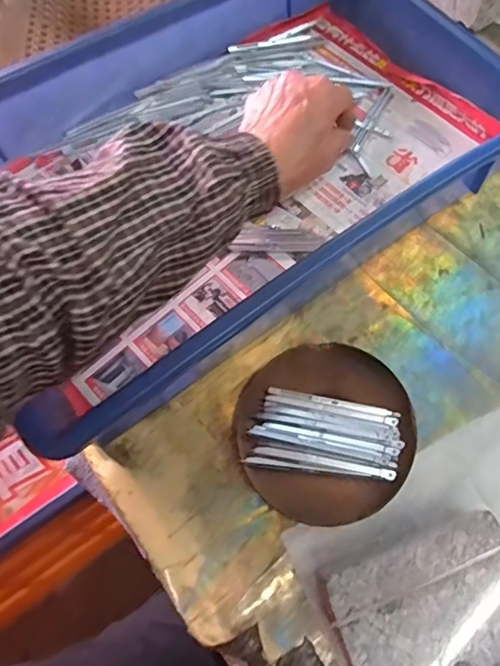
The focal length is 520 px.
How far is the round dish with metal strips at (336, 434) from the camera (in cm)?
34.9
